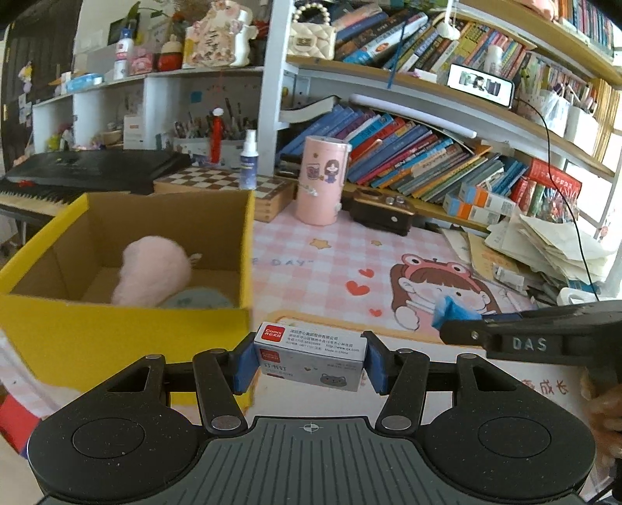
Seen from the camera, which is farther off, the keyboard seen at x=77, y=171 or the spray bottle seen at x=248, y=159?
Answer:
the keyboard
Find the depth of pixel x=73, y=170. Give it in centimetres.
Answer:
It's roughly 59.7 cm from the lens.
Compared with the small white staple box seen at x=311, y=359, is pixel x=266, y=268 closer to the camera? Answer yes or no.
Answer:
No
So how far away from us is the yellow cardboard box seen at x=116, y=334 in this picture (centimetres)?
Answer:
It's 15.5 cm away.
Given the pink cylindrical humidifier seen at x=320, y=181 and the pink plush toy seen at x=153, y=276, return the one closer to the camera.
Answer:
The pink plush toy is in front.
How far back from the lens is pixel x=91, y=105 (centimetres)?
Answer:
That's 72.4 cm.
